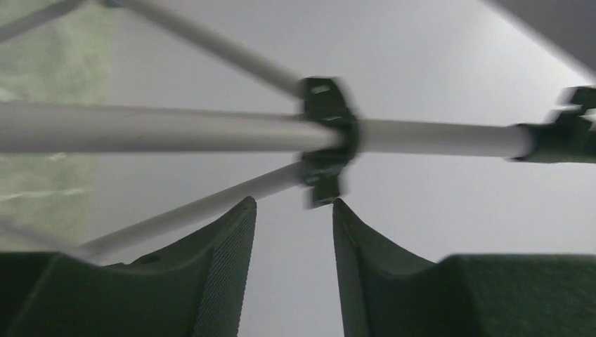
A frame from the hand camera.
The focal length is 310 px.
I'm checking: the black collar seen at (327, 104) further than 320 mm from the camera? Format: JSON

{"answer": false}

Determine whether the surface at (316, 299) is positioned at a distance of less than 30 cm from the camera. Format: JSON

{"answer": false}

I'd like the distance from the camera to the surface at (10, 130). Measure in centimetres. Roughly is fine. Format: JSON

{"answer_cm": 7}

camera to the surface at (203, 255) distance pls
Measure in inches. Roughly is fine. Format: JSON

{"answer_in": 3}

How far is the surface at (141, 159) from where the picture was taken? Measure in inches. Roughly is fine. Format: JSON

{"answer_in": 19}

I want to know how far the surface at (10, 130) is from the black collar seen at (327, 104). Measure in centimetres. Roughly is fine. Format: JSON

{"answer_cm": 12}

